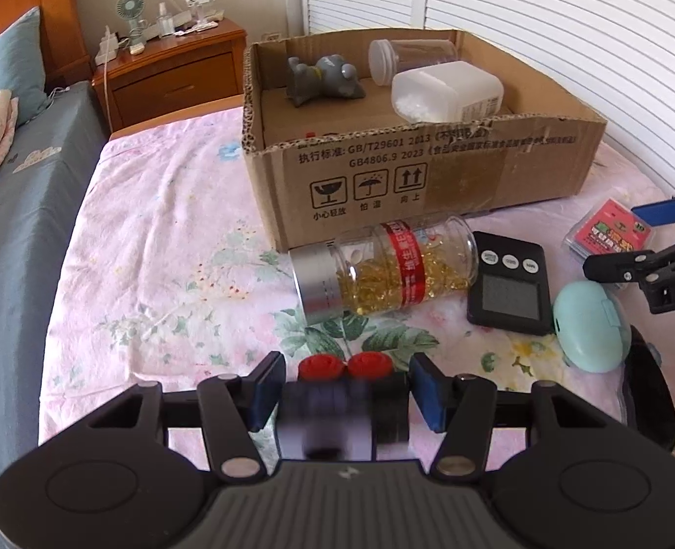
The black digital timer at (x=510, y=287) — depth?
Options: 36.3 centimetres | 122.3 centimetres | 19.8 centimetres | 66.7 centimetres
19.8 centimetres
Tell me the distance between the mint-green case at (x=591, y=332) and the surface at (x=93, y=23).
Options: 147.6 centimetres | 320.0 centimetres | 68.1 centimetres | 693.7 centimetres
147.6 centimetres
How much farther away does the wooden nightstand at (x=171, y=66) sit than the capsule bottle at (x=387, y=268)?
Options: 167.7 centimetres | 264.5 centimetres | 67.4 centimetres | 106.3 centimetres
67.4 centimetres
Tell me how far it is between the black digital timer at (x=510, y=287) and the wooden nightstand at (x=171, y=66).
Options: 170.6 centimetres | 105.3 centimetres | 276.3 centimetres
105.3 centimetres
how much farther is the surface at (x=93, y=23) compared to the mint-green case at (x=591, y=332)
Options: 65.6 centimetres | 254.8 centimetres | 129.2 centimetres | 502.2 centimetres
65.6 centimetres
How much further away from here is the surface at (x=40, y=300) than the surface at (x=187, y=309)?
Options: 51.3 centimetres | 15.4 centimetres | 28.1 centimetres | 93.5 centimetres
15.4 centimetres
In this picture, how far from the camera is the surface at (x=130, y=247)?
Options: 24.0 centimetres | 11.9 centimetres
24.0 centimetres
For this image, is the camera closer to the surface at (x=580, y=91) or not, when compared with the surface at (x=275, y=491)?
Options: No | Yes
No
